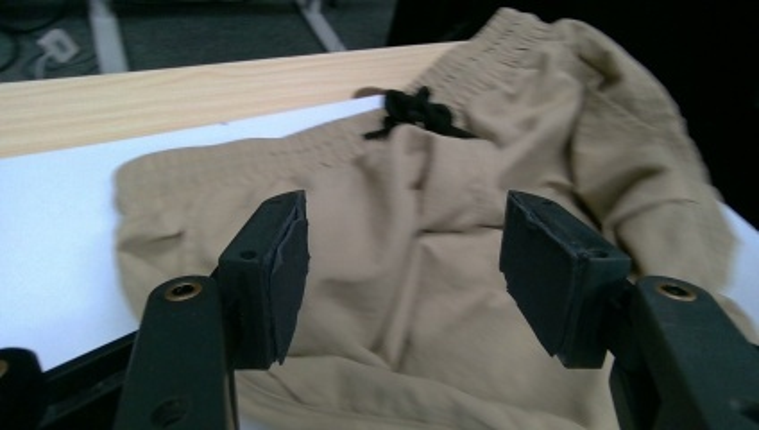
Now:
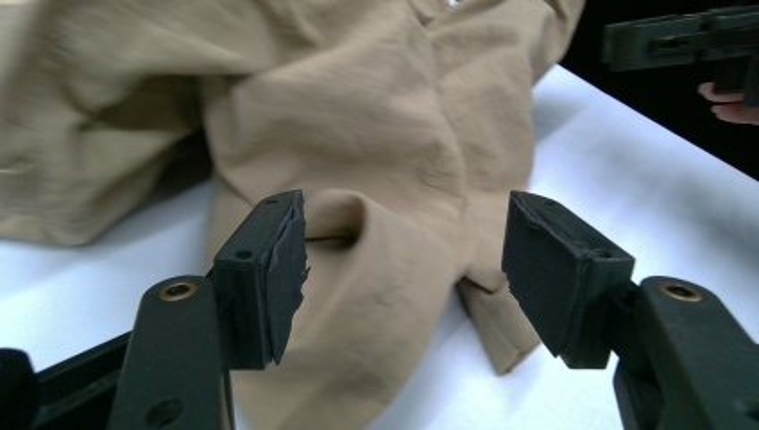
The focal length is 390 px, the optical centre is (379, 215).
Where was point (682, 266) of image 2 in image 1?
out of view
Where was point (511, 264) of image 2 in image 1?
on the gripper
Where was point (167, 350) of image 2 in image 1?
on the gripper
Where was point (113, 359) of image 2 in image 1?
on the gripper
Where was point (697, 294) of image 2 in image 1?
on the gripper
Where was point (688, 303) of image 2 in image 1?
on the gripper
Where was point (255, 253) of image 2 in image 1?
on the gripper
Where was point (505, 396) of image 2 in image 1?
out of view
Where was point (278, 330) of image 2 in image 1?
on the gripper
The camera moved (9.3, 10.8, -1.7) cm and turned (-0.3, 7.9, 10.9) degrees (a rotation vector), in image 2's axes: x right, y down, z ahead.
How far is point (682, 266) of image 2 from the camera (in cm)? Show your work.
Match in image 1: out of view, so can't triangulate
Depth: about 26.1 cm
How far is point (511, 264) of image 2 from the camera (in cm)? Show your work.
Match in image 1: it moves with the camera, so can't triangulate
Depth: about 9.5 cm
